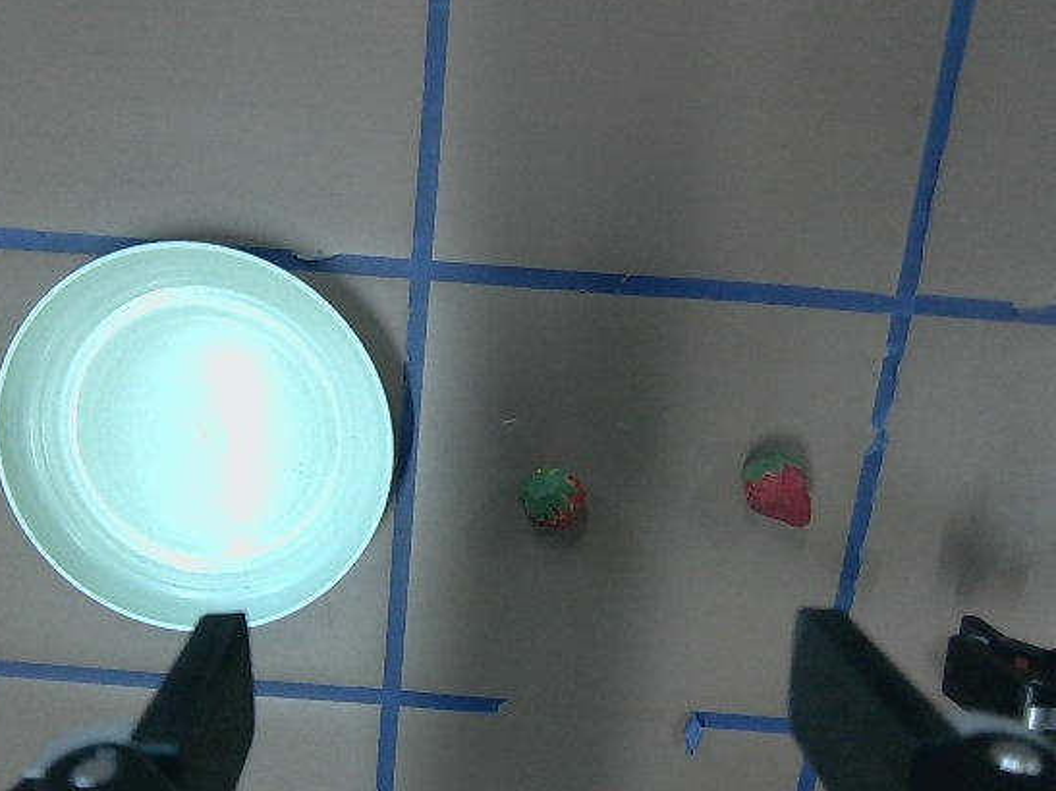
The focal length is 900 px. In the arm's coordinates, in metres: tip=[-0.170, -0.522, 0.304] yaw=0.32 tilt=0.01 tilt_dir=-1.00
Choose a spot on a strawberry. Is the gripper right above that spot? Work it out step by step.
Strawberry: at (775, 479)
Spot straight below the gripper: (489, 368)
Offset right in the image ≈ 0.137 m
Offset up in the image ≈ -0.052 m
Image right, in the arm's axes = (cos(yaw), sin(yaw)) = (cos(0.32), sin(0.32)) = (0.949, 0.315)
Image up, in the arm's axes = (-sin(yaw), cos(yaw)) = (-0.315, 0.949)
Move = offset right × image right + offset up × image up = 0.137 × (0.949, 0.315) + (-0.052) × (-0.315, 0.949) = (0.146, -0.006) m
Target = tip + move = (-0.170, -0.522) + (0.146, -0.006) = (-0.024, -0.528) m
Length of the move = √(0.146² + (-0.006)²) = 0.146 m
Lined up (within 0.02 m)? 0.146 ≥ 0.02, so no
